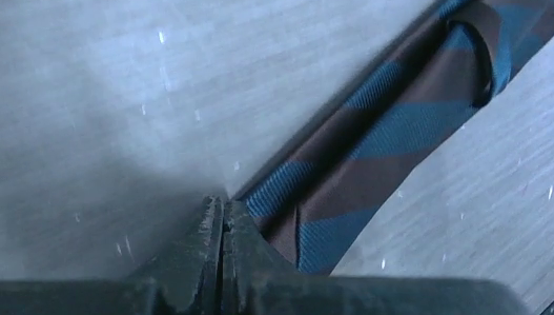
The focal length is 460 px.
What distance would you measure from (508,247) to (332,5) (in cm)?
20.2

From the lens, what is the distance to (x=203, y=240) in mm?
105

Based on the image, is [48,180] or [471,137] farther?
[471,137]

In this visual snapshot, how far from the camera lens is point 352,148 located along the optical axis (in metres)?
0.173

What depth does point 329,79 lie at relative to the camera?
0.165 metres

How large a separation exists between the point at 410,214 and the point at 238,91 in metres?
0.114

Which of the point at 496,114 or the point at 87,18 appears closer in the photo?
the point at 87,18

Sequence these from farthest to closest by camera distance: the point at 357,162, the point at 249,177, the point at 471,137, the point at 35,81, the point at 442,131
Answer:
1. the point at 471,137
2. the point at 442,131
3. the point at 357,162
4. the point at 249,177
5. the point at 35,81

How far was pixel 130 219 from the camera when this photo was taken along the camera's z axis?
0.426ft

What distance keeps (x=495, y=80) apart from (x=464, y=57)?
0.072 feet

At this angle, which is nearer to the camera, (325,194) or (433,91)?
(325,194)

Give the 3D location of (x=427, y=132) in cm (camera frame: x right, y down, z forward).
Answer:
(6.3, -1.1, 19.9)

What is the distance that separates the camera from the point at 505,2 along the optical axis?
0.692 ft

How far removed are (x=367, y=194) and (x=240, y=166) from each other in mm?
60

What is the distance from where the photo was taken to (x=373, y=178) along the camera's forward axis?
0.603ft

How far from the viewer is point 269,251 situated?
9.9cm

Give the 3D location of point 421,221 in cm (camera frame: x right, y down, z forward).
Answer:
(6.7, 3.0, 22.3)

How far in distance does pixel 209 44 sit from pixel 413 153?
0.105 meters

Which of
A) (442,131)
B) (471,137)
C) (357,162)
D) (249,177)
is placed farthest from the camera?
(471,137)

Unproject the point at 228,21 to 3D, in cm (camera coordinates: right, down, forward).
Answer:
(-1.5, -4.1, 13.5)

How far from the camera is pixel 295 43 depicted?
0.500 feet

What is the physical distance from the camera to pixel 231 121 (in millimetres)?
144

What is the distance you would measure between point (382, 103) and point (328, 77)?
1.13 inches
